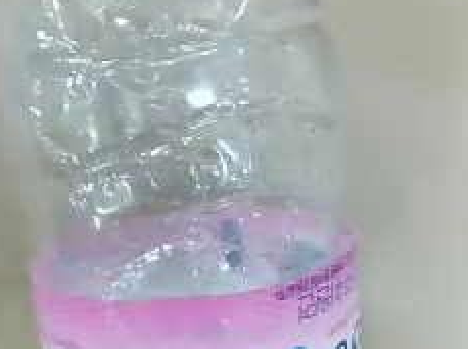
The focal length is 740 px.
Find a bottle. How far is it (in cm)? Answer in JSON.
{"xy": [178, 290], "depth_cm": 10.3}
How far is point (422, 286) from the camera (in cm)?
16.1
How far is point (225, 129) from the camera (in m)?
0.102
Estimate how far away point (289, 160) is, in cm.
10.5
